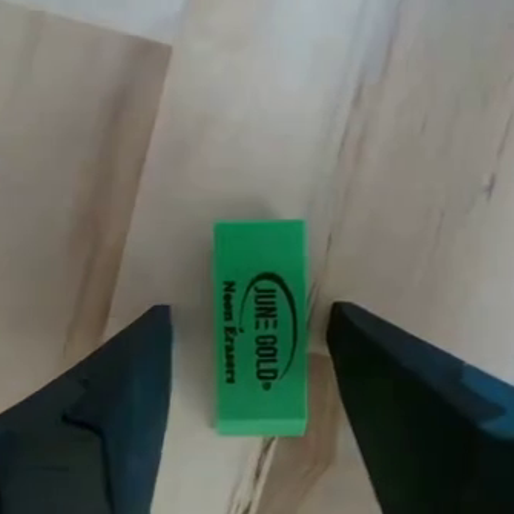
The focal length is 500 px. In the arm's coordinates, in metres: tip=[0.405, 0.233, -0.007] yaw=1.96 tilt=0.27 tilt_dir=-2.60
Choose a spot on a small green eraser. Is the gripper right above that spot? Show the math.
Small green eraser: pixel (260, 326)
Where the gripper would land: (258, 325)
Gap right in the image ≈ -0.001 m
Gap up in the image ≈ 0.004 m
Image right, in the arm's axes = (cos(yaw), sin(yaw)) = (cos(1.96), sin(1.96)) = (-0.379, 0.925)
Image up, in the arm's axes = (-sin(yaw), cos(yaw)) = (-0.925, -0.379)
Move = gap right * image right + gap up * image up = -0.001 * (-0.379, 0.925) + 0.004 * (-0.925, -0.379) = (-0.003, -0.002) m
Goal = tip + move = (0.405, 0.233) + (-0.003, -0.002) = (0.402, 0.231) m
Distance to move = sqrt((-0.003)^2 + (-0.002)^2) = 0.004 m
Lined up (within 0.02 m)? 0.004 < 0.02, so yes
